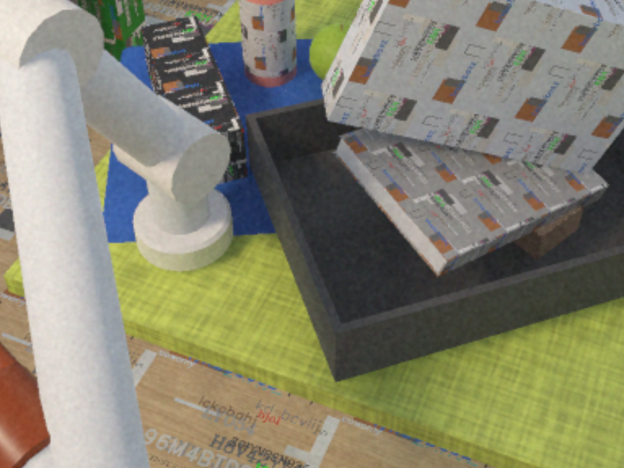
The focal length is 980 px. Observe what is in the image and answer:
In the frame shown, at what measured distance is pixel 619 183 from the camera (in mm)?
1077

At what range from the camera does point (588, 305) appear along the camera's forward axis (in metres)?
0.967

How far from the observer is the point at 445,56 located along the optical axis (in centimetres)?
87.5

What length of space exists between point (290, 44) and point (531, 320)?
44.5 centimetres

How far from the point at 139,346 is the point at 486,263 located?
3.722 feet

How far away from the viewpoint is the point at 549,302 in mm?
939

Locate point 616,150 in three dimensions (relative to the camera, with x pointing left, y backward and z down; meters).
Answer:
(-0.342, -1.086, -0.093)

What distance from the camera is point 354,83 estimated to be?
889 mm

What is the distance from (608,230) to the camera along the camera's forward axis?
103.1 cm

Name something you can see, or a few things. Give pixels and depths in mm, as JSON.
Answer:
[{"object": "bottle", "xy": [268, 8], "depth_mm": 1110}, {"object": "book", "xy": [460, 194], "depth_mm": 944}, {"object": "box", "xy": [194, 83], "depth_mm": 1089}]

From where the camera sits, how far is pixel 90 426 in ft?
2.013

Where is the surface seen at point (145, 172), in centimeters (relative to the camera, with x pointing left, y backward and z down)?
(15.4, -92.3, -5.8)

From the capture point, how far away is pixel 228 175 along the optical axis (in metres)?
1.083

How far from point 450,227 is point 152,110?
0.954ft
